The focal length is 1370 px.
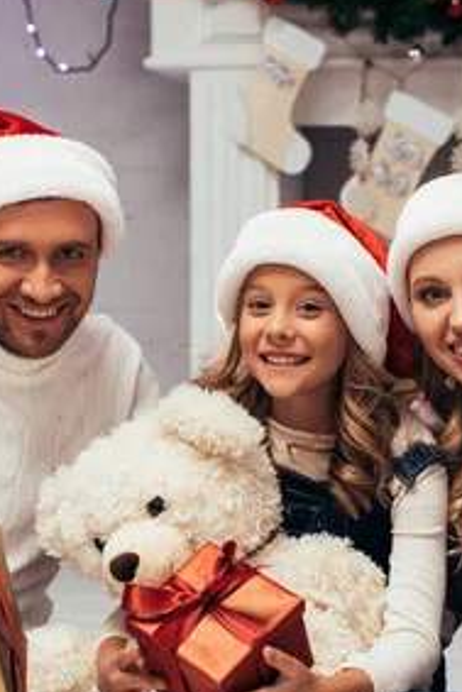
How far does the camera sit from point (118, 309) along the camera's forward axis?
4.05 metres

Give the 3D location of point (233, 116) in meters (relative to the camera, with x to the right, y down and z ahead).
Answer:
(0.01, -0.59, 3.57)

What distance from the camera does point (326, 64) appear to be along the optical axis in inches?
139

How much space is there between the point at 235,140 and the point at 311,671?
2193 millimetres

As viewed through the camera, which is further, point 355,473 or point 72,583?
point 72,583

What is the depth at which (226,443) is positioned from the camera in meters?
1.64

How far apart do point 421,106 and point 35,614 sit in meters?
1.93

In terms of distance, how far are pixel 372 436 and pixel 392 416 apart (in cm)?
5

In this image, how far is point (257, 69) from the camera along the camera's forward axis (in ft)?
11.5

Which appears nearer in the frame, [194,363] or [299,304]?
[299,304]

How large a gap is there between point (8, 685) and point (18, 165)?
2.56 ft

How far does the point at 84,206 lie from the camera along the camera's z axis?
6.45 feet

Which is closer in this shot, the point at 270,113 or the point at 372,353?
the point at 372,353

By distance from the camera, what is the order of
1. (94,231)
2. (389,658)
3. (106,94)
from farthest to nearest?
1. (106,94)
2. (94,231)
3. (389,658)

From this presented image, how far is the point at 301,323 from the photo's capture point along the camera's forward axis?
1.78m

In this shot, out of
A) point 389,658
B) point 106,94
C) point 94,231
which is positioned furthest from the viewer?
point 106,94

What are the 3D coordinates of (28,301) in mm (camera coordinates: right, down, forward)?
(-276, -59, 1882)

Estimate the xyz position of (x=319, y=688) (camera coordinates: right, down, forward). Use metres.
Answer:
(0.10, 0.40, 1.56)

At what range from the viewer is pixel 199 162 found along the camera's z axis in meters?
3.59

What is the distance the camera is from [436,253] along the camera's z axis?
175 centimetres

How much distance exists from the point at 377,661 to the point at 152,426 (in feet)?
1.31

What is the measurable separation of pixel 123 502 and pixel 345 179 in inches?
96.7

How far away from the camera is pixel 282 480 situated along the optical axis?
6.00 feet
